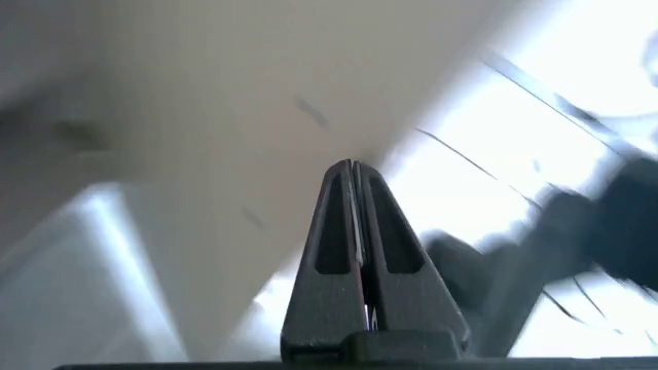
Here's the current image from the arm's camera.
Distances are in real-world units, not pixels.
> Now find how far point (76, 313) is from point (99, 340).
6.7 cm.
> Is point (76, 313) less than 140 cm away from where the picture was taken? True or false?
True.
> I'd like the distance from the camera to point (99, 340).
62.0 cm.
